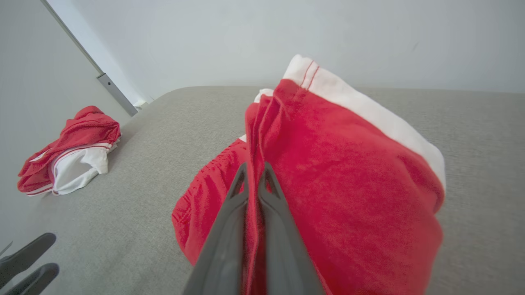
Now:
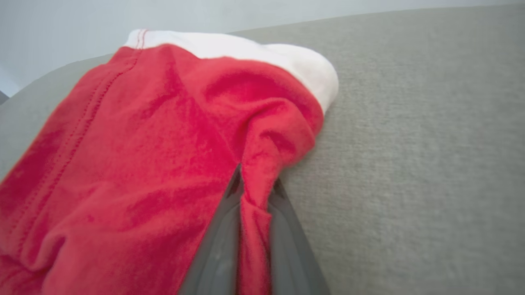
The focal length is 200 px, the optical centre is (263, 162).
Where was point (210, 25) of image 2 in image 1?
[321, 65]
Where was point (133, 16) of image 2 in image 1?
[253, 51]
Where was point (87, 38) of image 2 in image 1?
[209, 63]
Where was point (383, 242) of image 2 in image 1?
out of view
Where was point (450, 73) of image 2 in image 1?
out of view
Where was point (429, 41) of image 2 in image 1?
out of view
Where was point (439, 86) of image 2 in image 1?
out of view
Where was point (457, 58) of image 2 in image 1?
out of view
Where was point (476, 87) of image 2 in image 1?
out of view
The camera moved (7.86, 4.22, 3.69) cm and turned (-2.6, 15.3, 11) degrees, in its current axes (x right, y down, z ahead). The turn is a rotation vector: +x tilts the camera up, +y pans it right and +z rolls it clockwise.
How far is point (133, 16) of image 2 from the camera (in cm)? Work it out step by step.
In image 1: (253, 51)
Lens distortion: too large to triangulate
Depth by eye ≈ 43.7 cm
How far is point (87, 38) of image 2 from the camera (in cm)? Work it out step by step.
In image 1: (209, 63)
Lens distortion: too large to triangulate
Depth by eye ≈ 49.5 cm
